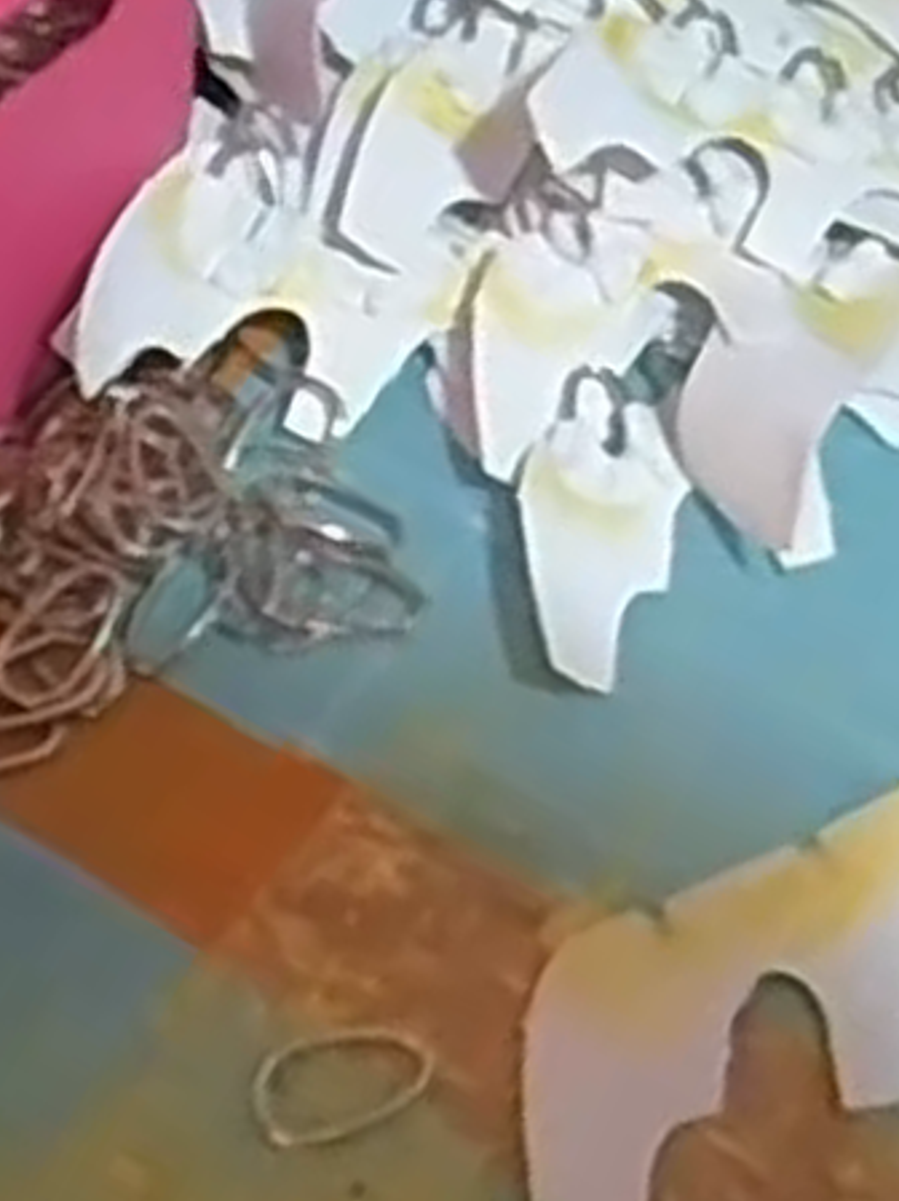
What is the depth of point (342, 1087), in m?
0.387
